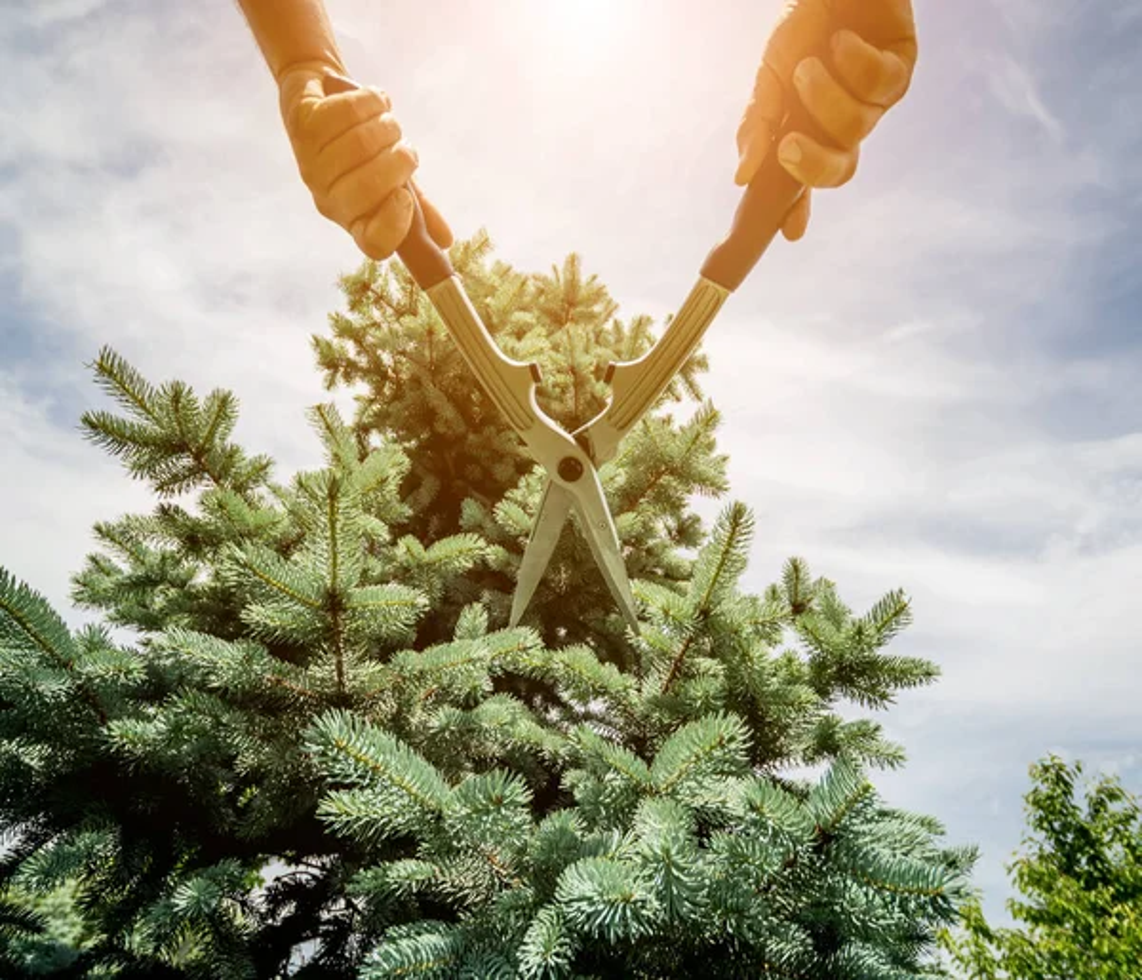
What distance is there between the shear blade near [604, 541] and the pruning shears near [625, 377]?
A) 0.069 meters B) 0.126 meters
Answer:
B) 0.126 meters
